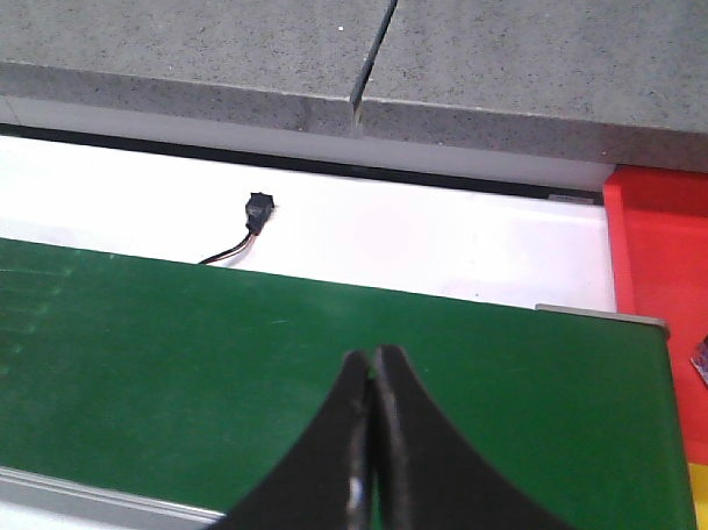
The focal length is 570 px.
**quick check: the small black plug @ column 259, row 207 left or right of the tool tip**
left

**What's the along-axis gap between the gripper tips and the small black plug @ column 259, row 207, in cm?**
38.5

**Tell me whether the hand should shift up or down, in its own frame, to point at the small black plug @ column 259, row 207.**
down

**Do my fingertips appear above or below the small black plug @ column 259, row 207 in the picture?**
below

